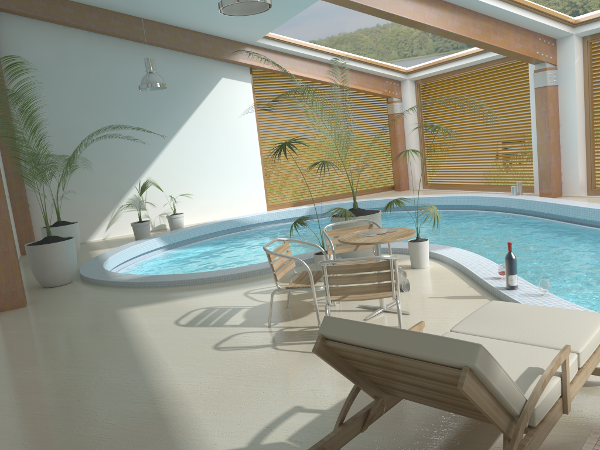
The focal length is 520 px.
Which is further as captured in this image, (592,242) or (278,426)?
(592,242)

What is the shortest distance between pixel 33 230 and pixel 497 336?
34.9 feet

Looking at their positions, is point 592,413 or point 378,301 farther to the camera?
point 378,301

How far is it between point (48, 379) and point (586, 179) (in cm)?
993

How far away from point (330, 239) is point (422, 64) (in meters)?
9.83

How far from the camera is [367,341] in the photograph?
78.8 inches

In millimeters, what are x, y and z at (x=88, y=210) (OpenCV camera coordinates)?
(-4738, -321, 11622)

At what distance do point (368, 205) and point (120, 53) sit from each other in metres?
6.75

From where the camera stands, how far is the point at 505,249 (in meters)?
7.66

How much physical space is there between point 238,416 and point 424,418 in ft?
3.64

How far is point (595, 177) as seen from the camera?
1006cm

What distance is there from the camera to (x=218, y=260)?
930cm

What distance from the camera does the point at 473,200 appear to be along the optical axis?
452 inches

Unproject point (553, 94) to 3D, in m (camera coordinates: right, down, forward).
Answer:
(4.93, -2.53, 10.10)

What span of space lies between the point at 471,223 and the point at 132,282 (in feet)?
21.1

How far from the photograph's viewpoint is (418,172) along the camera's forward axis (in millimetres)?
14621

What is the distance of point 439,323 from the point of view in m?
4.33

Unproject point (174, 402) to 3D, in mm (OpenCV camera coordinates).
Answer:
(-836, 1183, 3457)

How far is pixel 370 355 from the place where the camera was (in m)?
2.01

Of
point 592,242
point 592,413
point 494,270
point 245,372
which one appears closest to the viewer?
point 592,413

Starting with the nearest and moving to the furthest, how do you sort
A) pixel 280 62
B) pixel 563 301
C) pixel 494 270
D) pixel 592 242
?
1. pixel 563 301
2. pixel 494 270
3. pixel 592 242
4. pixel 280 62

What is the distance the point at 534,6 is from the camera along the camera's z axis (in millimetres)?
9010

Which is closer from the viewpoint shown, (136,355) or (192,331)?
(136,355)
